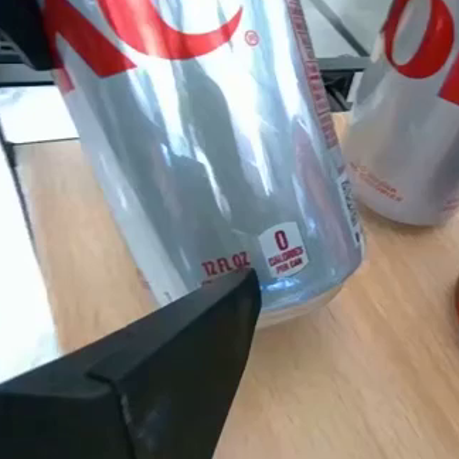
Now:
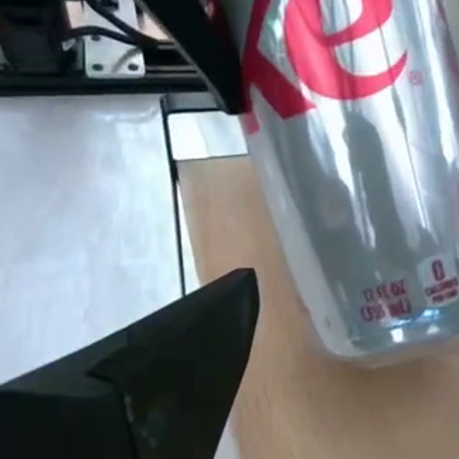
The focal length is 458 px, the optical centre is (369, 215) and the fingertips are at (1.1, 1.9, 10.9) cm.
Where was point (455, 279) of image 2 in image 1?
[299, 248]
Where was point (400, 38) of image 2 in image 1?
out of view
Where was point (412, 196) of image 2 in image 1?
[253, 162]
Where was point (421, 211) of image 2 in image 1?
[263, 179]
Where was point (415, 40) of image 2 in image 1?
out of view
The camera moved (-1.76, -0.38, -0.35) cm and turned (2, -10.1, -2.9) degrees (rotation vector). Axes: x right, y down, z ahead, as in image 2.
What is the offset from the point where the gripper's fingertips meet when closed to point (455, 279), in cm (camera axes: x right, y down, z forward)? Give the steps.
Same point in image 1: (299, 248)
Lens distortion: small
Corrected for the turn = (299, 248) rotated by (-2, 10.1, 2.9) degrees = (378, 262)
Shift in x = 378 − 455 = -77 px
Pixels from centre = 378 − 369 = 9 px
Depth = (focal length × move right − pixels from centre × move ahead) / shift = (458 × (-1.76) − 9 × (-0.35)) / (-77) = (-806.08 − (-3.15)) / (-77) = -802.93 / (-77) = 10.4 cm
Right of the camera = (x − centre x) × depth / focal length = (455 − 369) × 10.4 / 458 = 2.0 cm
Down from the camera = (y − centre y) × depth / focal length = (279 − 215) × 10.4 / 458 = 1.5 cm
Offset = (right, down, depth) − fingertips = (2.0, 1.5, 10.4) − (1.1, 1.9, 10.9) = (0.9, -0.4, -0.5) cm
Between the fingers? yes
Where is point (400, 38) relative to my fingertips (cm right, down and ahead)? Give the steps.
Same point in image 1: out of view, so can't triangulate
Depth ≈ 11.0 cm
Right of the camera = (x − centre x) × depth / focal length = (400 − 369) × 11.0 / 458 = 0.7 cm
Down from the camera = (y − centre y) × depth / focal length = (38 − 215) × 11.0 / 458 = -4.3 cm
Offset = (right, down, depth) − fingertips = (0.7, -4.3, 11.0) − (1.1, 1.9, 10.9) = (-0.4, -6.2, 0.1) cm
Between the fingers? no
